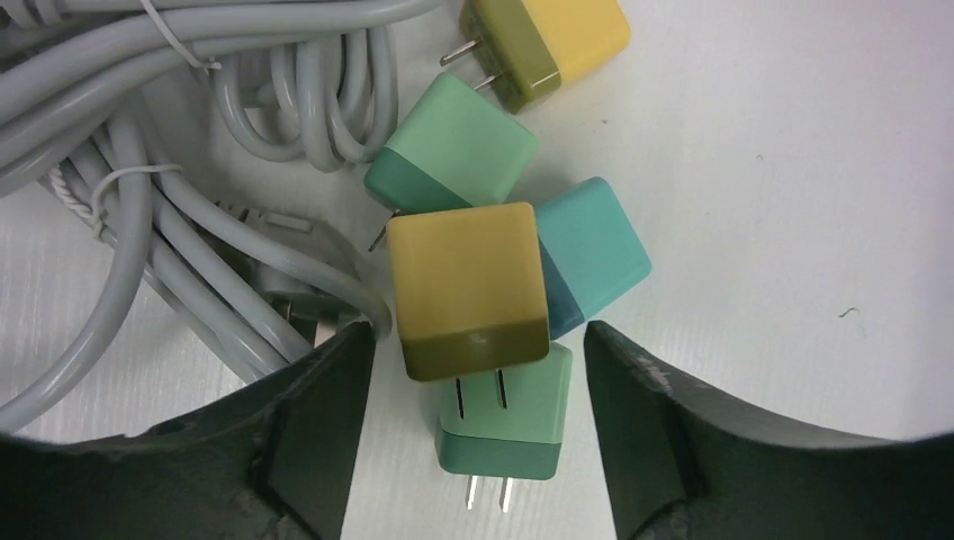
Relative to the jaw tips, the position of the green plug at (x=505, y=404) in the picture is lower.
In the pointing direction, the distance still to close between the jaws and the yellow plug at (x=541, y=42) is 7.3 cm.
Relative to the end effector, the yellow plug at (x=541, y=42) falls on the right.
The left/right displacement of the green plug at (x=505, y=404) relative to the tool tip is 0.9 cm to the right.
